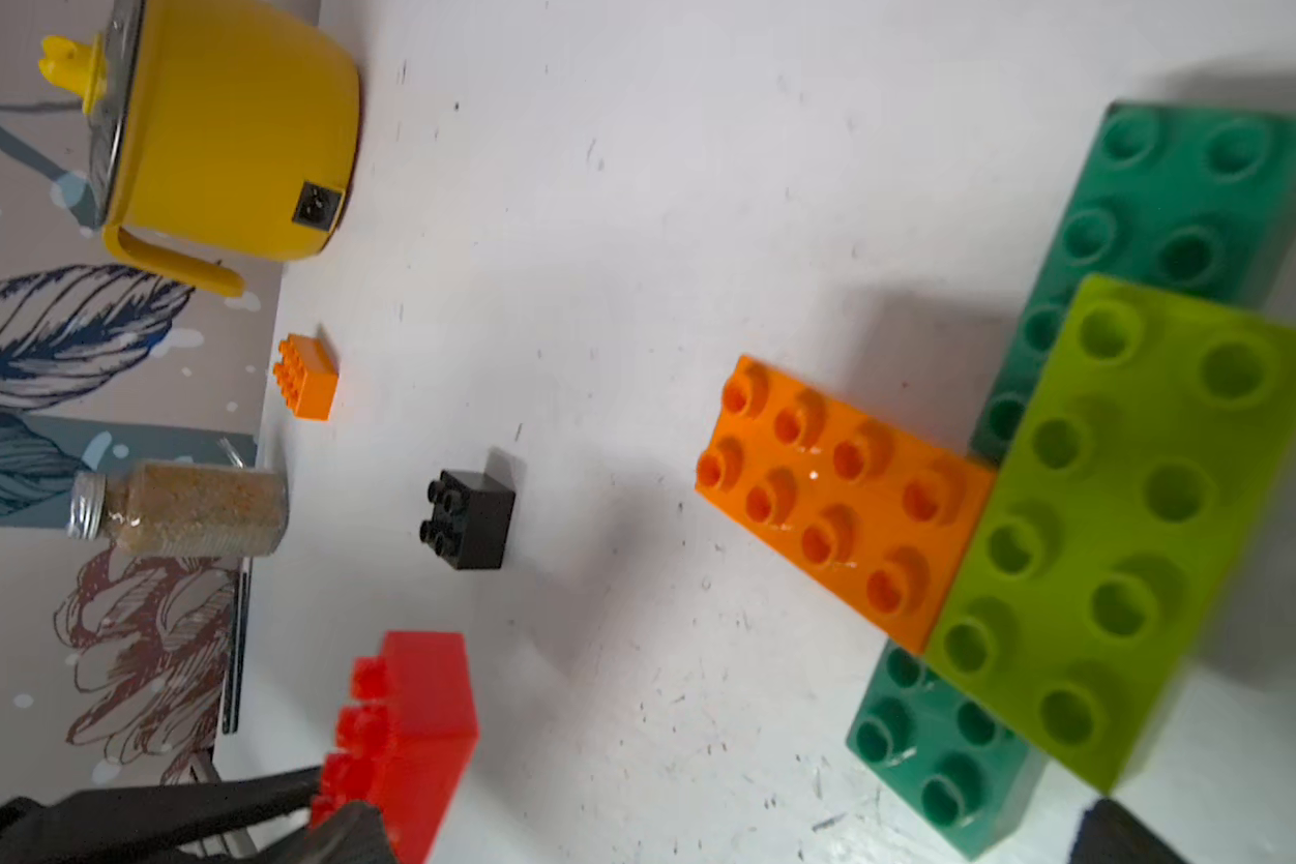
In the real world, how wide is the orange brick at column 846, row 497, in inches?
approx. 1.2 in
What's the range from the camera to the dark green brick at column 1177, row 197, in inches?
approx. 4.5 in
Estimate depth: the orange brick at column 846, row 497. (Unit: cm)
approx. 13.3 cm
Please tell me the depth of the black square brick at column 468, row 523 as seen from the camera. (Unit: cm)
approx. 27.6 cm
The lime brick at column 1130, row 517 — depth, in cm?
approx. 9.8 cm
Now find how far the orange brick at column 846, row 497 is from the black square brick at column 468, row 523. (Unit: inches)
approx. 7.5 in
